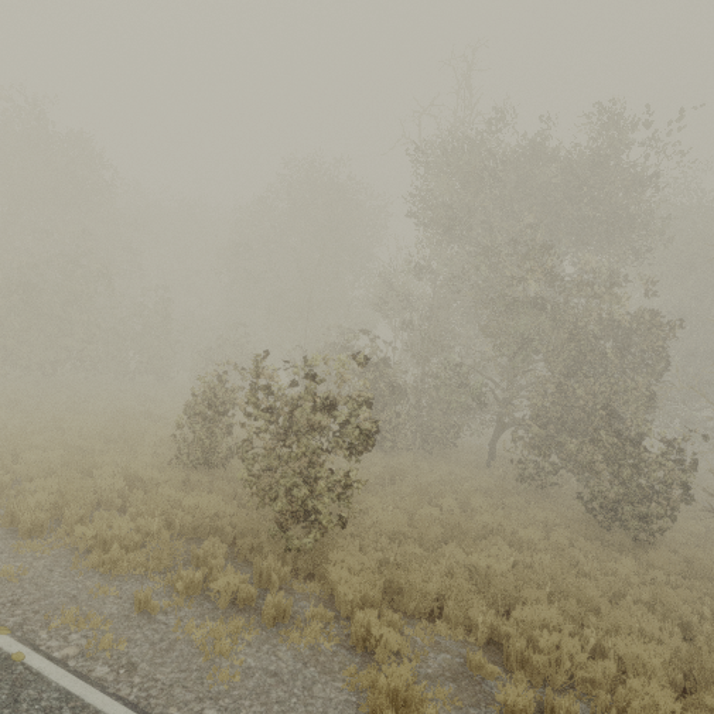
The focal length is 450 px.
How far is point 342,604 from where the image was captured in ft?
22.3

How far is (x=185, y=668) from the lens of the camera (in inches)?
204

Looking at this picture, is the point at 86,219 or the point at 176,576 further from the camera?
the point at 86,219

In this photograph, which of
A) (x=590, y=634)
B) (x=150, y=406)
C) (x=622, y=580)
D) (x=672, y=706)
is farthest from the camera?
(x=150, y=406)

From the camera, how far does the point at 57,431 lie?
1397 centimetres

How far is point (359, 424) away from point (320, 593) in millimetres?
2754

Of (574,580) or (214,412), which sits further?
(214,412)

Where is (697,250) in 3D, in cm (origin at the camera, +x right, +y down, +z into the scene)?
(1681, -530, 2318)

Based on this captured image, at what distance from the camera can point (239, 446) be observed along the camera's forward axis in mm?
9105

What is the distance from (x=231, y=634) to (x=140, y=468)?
18.4 ft

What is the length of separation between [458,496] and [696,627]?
19.3 feet

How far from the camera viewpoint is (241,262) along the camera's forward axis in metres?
30.6

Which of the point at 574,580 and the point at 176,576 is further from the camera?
the point at 574,580

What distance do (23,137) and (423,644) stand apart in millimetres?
29516

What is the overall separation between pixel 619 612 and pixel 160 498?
26.8 ft

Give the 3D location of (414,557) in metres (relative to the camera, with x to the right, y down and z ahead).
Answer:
(1.07, 3.80, 8.82)

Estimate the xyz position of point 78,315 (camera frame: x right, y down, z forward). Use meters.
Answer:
(-13.81, -2.04, 21.60)

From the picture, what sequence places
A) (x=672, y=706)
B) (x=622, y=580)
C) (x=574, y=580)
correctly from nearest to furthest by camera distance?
(x=672, y=706)
(x=574, y=580)
(x=622, y=580)

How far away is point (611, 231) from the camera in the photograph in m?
17.4

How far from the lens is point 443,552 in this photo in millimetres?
9680

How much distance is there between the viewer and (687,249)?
2545 centimetres

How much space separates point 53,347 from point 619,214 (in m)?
25.2
